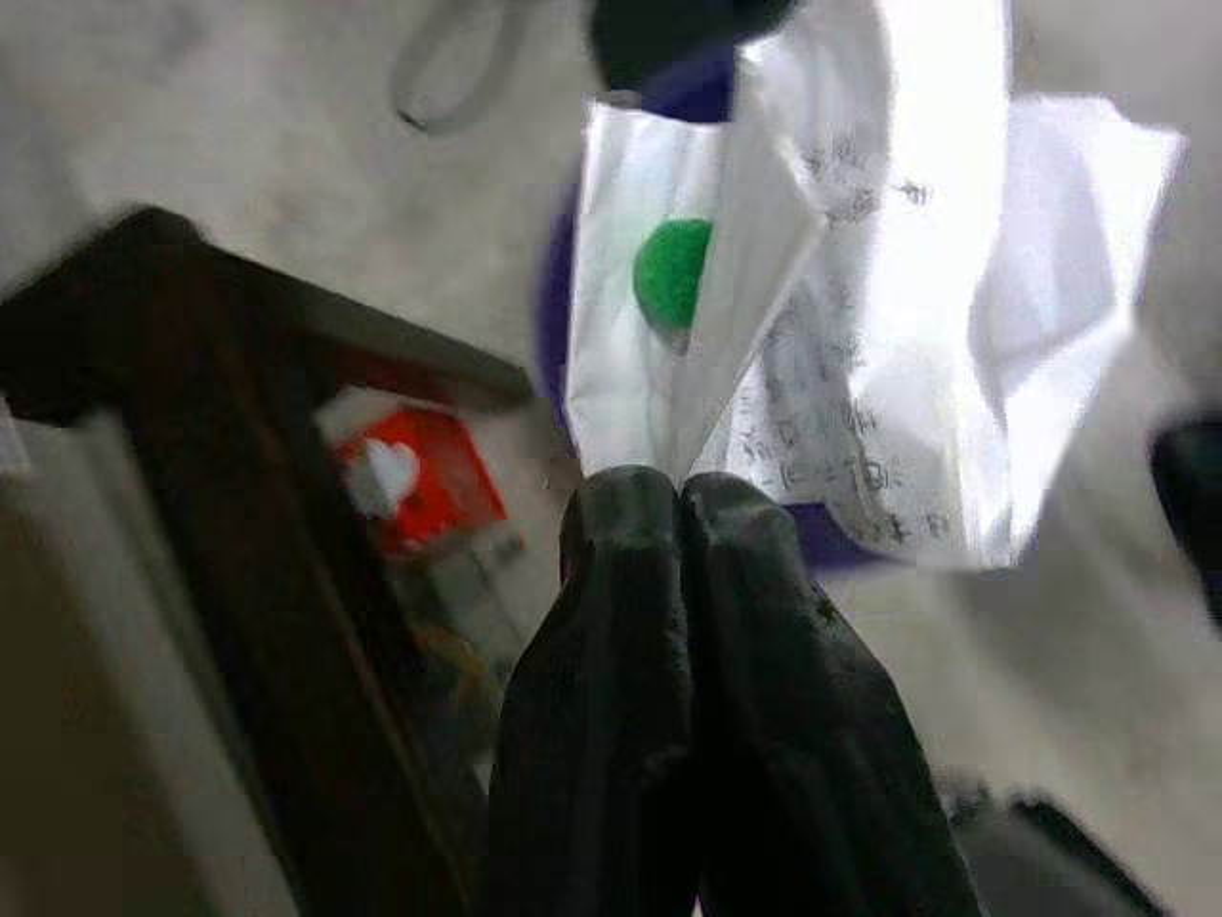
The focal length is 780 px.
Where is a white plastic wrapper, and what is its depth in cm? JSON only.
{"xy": [927, 253], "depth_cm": 10.1}
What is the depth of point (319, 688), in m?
0.29
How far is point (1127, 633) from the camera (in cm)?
59.2
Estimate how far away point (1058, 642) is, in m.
0.60
